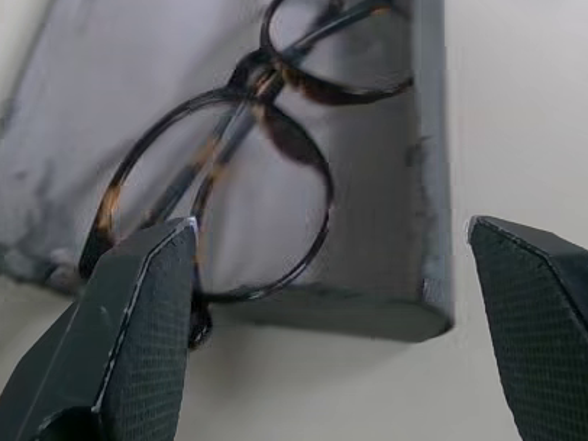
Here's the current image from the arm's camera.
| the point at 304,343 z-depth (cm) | 15 |
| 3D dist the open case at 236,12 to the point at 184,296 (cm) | 14 |
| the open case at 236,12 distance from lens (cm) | 20 |
